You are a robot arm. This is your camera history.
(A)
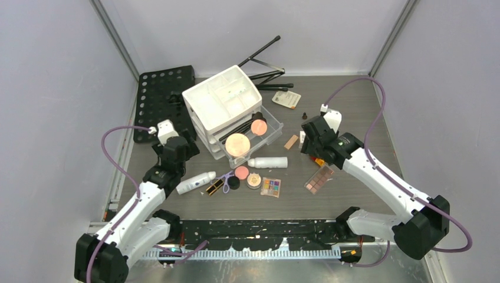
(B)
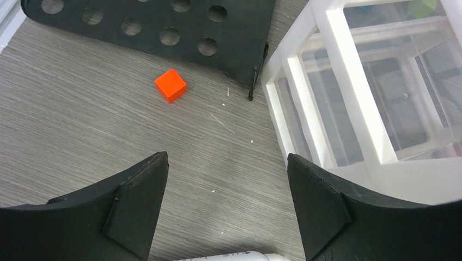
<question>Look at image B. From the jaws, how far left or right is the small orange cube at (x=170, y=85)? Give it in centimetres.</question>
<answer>6.3 left</answer>
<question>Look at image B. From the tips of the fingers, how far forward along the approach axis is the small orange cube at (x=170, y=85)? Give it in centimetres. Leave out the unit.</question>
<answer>11.9</answer>
